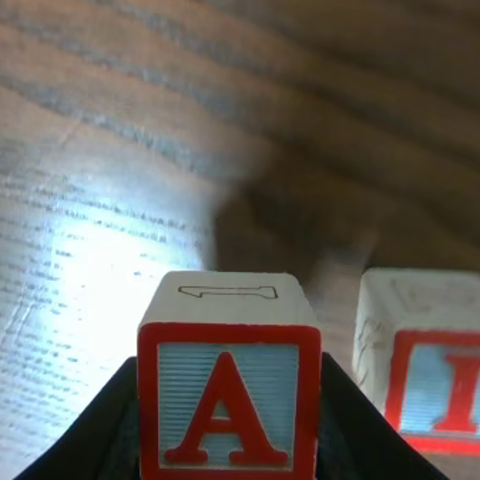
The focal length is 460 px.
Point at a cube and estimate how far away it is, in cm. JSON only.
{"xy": [447, 342], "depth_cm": 9.0}
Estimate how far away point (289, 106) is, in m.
0.112
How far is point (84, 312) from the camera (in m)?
0.132
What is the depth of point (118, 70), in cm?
11.3
